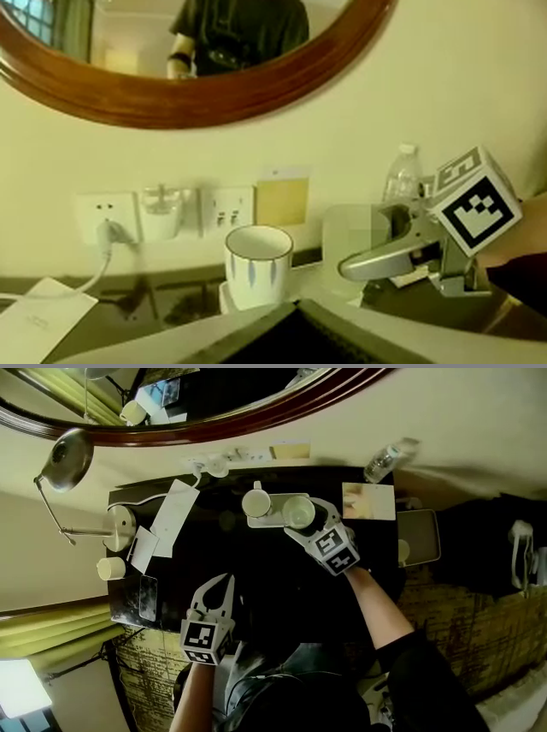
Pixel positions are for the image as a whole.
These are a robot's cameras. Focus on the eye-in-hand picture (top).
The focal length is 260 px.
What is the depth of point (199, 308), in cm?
33.9
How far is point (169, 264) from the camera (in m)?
0.412
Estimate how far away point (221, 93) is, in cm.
35.6
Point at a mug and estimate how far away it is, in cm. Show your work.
Location: (259, 261)
Edges: (224, 268), (289, 273)
Size in pixels = √((289 − 224)² + (273 − 268)²) = 65 px
True size ≈ 7.0 cm
Distance = focal length × true size ÷ size in pixels = 260 × 7.0 ÷ 65 = 28.0 cm
